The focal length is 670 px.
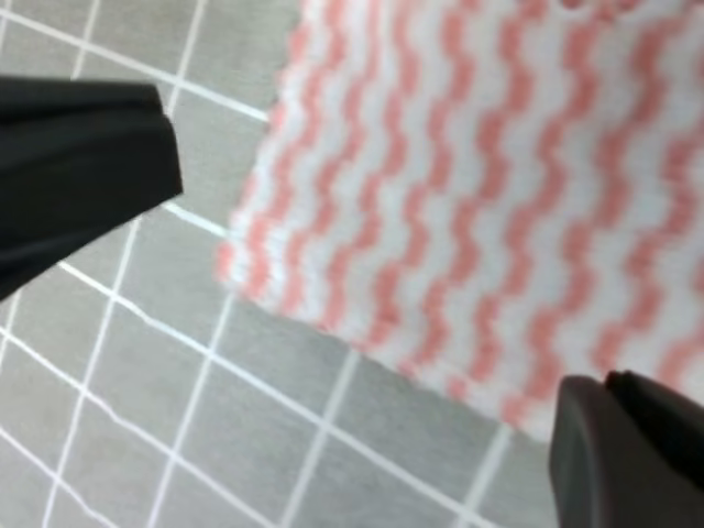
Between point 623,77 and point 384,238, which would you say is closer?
point 623,77

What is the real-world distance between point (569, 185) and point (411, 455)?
8.4cm

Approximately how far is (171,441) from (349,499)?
68mm

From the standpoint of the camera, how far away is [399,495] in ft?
0.623

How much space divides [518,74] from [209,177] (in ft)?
0.333

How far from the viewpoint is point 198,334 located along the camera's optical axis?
0.728ft

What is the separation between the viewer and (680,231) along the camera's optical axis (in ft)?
0.502

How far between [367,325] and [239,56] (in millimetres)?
93

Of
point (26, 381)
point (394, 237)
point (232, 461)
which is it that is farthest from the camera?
point (26, 381)

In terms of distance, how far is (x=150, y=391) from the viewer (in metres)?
0.233

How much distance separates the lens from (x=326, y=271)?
0.647 ft

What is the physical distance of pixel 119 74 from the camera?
23.4 centimetres

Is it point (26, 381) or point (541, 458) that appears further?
point (26, 381)

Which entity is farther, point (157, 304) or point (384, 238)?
point (157, 304)

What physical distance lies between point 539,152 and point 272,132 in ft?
0.264

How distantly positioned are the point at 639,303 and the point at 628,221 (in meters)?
0.019

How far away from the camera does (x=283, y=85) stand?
7.94 inches

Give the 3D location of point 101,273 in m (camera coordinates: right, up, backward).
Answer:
(-0.086, 0.004, -0.242)

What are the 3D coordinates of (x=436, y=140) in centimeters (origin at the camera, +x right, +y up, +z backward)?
(2.6, 3.8, -17.9)

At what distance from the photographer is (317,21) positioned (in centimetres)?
19.5

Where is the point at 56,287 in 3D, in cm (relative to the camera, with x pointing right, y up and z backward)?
(-10.6, -0.1, -25.3)

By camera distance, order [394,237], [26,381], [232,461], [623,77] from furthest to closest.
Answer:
[26,381], [232,461], [394,237], [623,77]

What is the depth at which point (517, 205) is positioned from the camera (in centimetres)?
17.0
